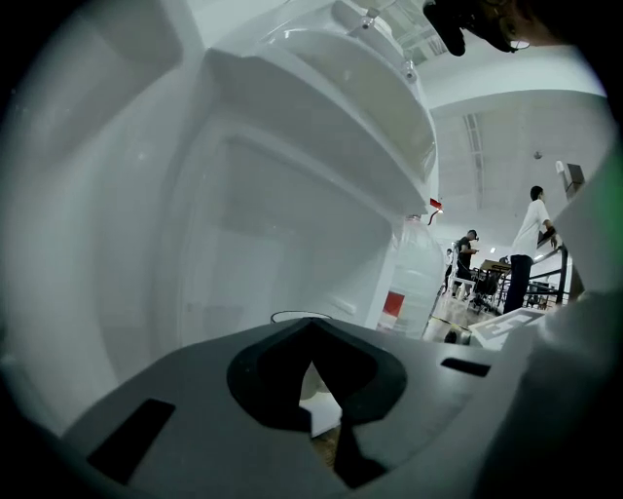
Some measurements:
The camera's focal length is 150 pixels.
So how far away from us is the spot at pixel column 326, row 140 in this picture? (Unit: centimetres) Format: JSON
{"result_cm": 10.9}
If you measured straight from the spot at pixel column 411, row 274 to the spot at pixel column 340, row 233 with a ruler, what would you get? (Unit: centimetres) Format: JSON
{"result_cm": 21.7}
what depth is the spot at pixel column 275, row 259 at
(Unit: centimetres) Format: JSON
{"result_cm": 27.6}
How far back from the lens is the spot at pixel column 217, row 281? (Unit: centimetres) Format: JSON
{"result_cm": 22.5}
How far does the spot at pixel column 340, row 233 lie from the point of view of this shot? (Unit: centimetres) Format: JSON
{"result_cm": 27.1}
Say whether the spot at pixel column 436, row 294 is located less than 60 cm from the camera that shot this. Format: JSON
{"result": true}
